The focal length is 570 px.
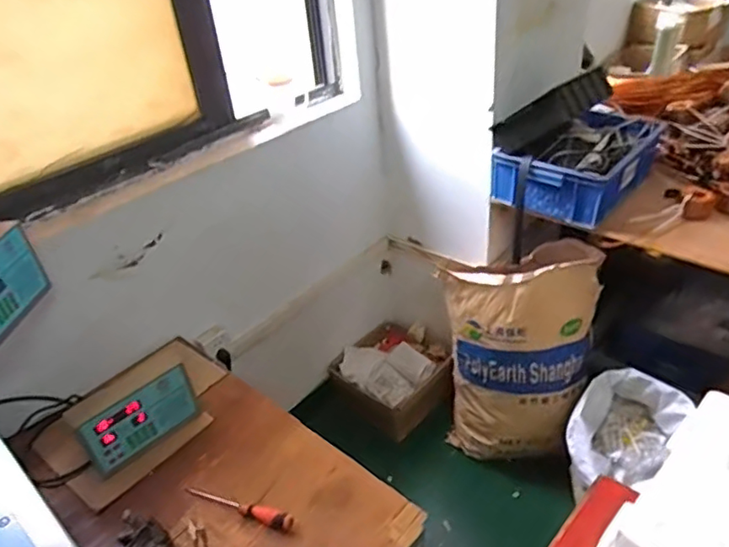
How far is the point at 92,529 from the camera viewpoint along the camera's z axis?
3.230 ft

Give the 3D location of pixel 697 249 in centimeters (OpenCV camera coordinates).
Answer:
(76.0, -5.5, 134.0)

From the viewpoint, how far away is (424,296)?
6.956 ft

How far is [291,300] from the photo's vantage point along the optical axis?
1691mm

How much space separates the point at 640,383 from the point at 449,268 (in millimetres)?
588

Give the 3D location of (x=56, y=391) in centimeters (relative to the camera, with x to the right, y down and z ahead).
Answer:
(-69.0, 26.4, 125.2)

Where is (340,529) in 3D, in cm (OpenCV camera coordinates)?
(-4.1, 42.7, 94.2)

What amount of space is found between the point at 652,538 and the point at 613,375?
994 mm

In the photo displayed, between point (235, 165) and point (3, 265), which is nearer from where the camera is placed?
point (3, 265)

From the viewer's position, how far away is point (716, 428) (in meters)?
0.73

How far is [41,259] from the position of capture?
3.502 feet

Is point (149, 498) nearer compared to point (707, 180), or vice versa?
point (149, 498)

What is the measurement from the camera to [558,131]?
1.48 m

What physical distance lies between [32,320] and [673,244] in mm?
1380

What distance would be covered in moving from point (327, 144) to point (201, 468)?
38.94 inches

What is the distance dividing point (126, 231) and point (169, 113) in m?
0.31

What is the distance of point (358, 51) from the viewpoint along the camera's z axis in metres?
1.59

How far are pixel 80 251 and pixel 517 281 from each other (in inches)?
40.32

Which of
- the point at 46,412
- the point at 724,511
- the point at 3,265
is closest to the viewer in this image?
the point at 724,511

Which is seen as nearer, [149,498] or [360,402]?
[149,498]

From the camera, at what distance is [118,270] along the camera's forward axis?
1.23 metres

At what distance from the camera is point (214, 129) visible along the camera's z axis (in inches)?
55.56

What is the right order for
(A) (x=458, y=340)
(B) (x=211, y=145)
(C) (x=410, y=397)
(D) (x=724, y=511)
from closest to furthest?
(D) (x=724, y=511), (B) (x=211, y=145), (A) (x=458, y=340), (C) (x=410, y=397)
